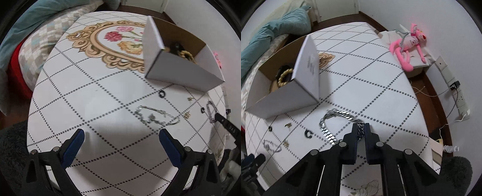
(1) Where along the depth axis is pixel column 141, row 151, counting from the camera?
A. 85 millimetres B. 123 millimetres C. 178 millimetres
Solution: B
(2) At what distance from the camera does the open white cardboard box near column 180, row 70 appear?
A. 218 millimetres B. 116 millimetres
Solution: B
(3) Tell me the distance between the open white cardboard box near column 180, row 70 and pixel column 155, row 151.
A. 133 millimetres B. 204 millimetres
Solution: A
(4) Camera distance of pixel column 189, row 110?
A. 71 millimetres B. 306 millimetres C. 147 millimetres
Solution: C
